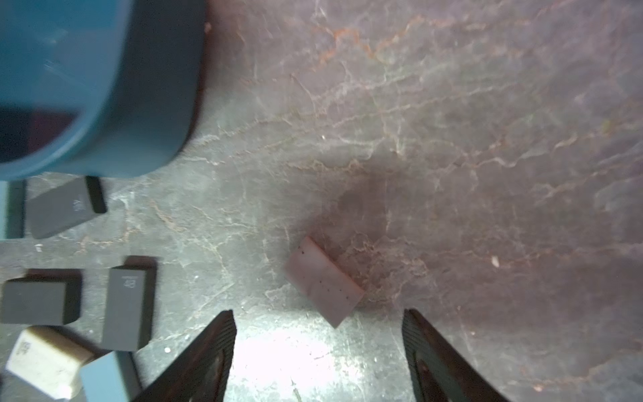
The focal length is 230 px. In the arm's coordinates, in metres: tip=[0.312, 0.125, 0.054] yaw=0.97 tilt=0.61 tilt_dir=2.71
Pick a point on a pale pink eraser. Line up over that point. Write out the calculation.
Pale pink eraser: at (329, 288)
Where the gripper would land: (326, 298)
Gap right in the picture: about 0.002 m
Gap up in the picture: about 0.005 m
Picture right, in the arm's axes = (cos(yaw), sin(yaw)) = (cos(0.97), sin(0.97)) = (0.565, 0.825)
Picture up, in the arm's axes = (-sin(yaw), cos(yaw)) = (-0.825, 0.565)
Move = gap right * picture right + gap up * picture up = 0.002 * (0.565, 0.825) + 0.005 * (-0.825, 0.565) = (-0.003, 0.004) m
Goal = tip + move = (0.312, 0.125) + (-0.003, 0.004) = (0.309, 0.129) m
Length of the move = sqrt((-0.003)^2 + 0.004^2) = 0.005 m
Lined up before moving (within 0.02 m)? 0.005 < 0.02, so yes
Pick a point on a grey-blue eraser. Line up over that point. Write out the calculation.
Grey-blue eraser: at (108, 376)
Where the gripper would land: (326, 298)
Gap right in the picture: about -0.130 m
Gap up in the picture: about -0.044 m
Picture right, in the arm's axes = (cos(yaw), sin(yaw)) = (cos(0.97), sin(0.97)) = (0.565, 0.825)
Picture up, in the arm's axes = (-sin(yaw), cos(yaw)) = (-0.825, 0.565)
Move = gap right * picture right + gap up * picture up = -0.130 * (0.565, 0.825) + (-0.044) * (-0.825, 0.565) = (-0.037, -0.132) m
Goal = tip + move = (0.312, 0.125) + (-0.037, -0.132) = (0.275, -0.007) m
Length of the move = sqrt((-0.037)^2 + (-0.132)^2) = 0.137 m
Lined up before moving (within 0.02 m)? 0.137 >= 0.02, so no
